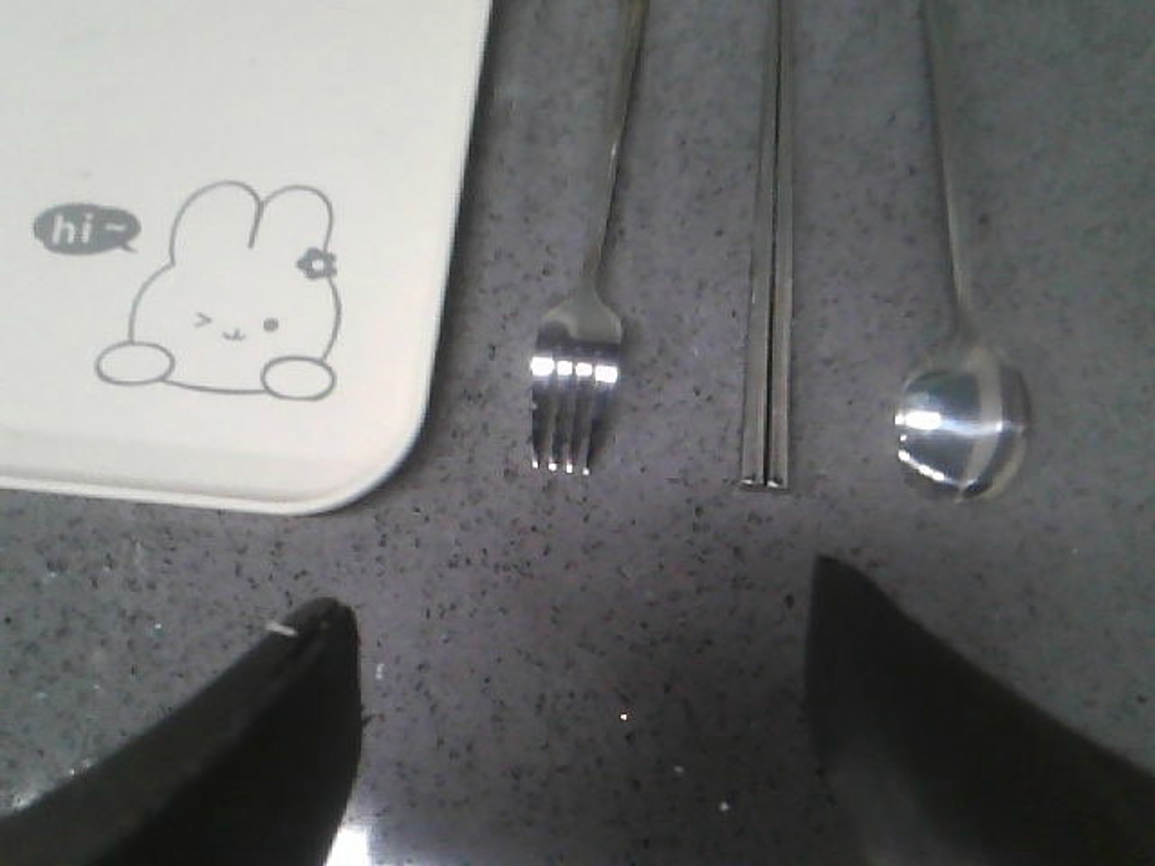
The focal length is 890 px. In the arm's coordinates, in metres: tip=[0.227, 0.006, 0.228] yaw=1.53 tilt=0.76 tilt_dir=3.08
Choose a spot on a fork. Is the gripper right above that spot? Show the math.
Fork: at (574, 359)
Where the gripper would land: (585, 720)
Error right in the picture ~ -0.001 m
Error up in the picture ~ 0.097 m
Picture right, in the arm's axes = (cos(yaw), sin(yaw)) = (cos(1.53), sin(1.53)) = (0.041, 0.999)
Picture up, in the arm's axes = (-sin(yaw), cos(yaw)) = (-0.999, 0.041)
Move = error right * picture right + error up * picture up = -0.001 * (0.041, 0.999) + 0.097 * (-0.999, 0.041) = (-0.097, 0.003) m
Goal = tip + move = (0.227, 0.006) + (-0.097, 0.003) = (0.130, 0.009) m
Length of the move = sqrt((-0.097)**2 + 0.003**2) = 0.097 m
Lined up (within 0.02 m)? 0.097 >= 0.02, so no
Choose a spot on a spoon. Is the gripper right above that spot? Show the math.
Spoon: at (964, 406)
Where the gripper would land: (585, 720)
Error right in the picture ~ 0.110 m
Error up in the picture ~ 0.082 m
Picture right, in the arm's axes = (cos(yaw), sin(yaw)) = (cos(1.53), sin(1.53)) = (0.041, 0.999)
Picture up, in the arm's axes = (-sin(yaw), cos(yaw)) = (-0.999, 0.041)
Move = error right * picture right + error up * picture up = 0.110 * (0.041, 0.999) + 0.082 * (-0.999, 0.041) = (-0.077, 0.113) m
Goal = tip + move = (0.227, 0.006) + (-0.077, 0.113) = (0.150, 0.119) m
Length of the move = sqrt((-0.077)**2 + 0.113**2) = 0.137 m
Lined up (within 0.02 m)? 0.137 >= 0.02, so no
